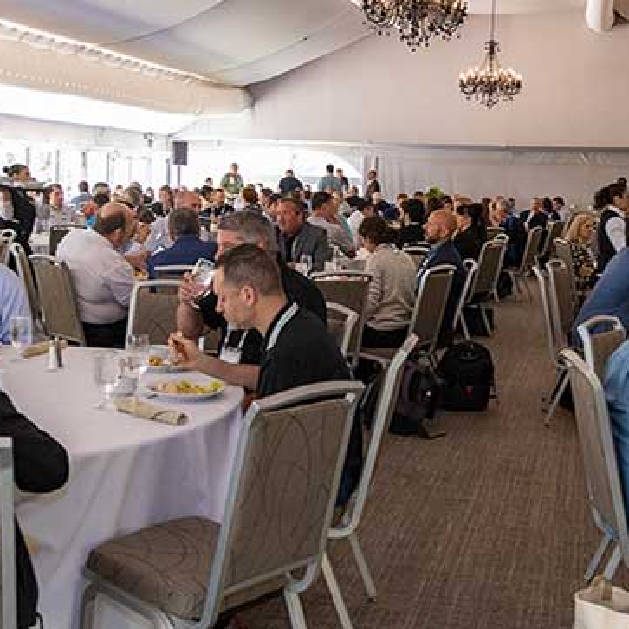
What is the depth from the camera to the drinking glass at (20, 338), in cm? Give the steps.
Edges: (21, 315), (22, 356)
Real size parallel to the image plane ≈ 14.6 cm
Size in pixels = √((22 - 21)² + (356 - 315)²) = 41 px
Focal length ≈ 1030 px
Depth = focal length · real size / size in pixels = 1030 · 14.6 / 41 = 366.8 cm
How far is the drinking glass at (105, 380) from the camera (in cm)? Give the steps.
Edges: (107, 351), (107, 408)
Real size parallel to the image plane ≈ 17.1 cm
Size in pixels = 408 - 351 = 57 px
Depth = focal length · real size / size in pixels = 1030 · 17.1 / 57 = 309.0 cm
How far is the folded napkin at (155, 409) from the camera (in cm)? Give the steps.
Edges: (113, 400), (187, 421)
Real size parallel to the image plane ≈ 21.0 cm
Size in pixels = √((187 - 113)² + (421 - 400)²) = 77 px
Depth = focal length · real size / size in pixels = 1030 · 21.0 / 77 = 280.9 cm
